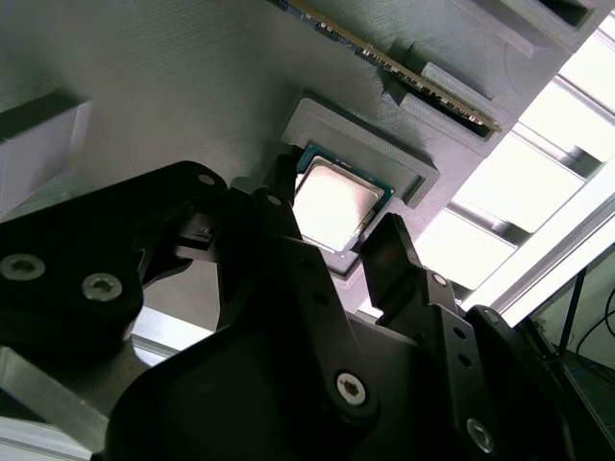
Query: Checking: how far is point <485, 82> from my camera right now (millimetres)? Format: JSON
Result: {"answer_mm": 133}
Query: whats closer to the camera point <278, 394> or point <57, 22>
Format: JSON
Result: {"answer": "point <278, 394>"}
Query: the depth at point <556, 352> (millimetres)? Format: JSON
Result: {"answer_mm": 973}
